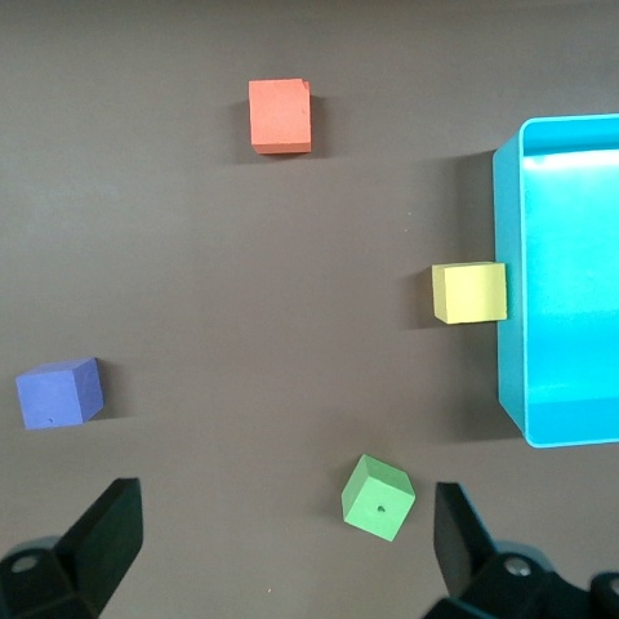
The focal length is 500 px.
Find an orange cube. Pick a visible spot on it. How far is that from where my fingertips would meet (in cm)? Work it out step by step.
Where the fingertips would meet: at (292, 493), depth ≈ 16.4 cm
Orange cube: at (280, 102), depth ≈ 49.2 cm
Ahead = object depth − fingertip depth = 49.2 − 16.4 = 32.8 cm
Right of the fingertips ≈ -3.4 cm
Down from the fingertips ≈ -26.7 cm
Distance = √(ahead² + right² + down²) = √(32.8² + (-3.4)² + (-26.7)²) = 42.4 cm
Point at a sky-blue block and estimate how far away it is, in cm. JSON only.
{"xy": [59, 393], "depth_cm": 53.0}
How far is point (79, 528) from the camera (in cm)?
12.0
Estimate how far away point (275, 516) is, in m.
0.614
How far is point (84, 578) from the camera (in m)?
0.115
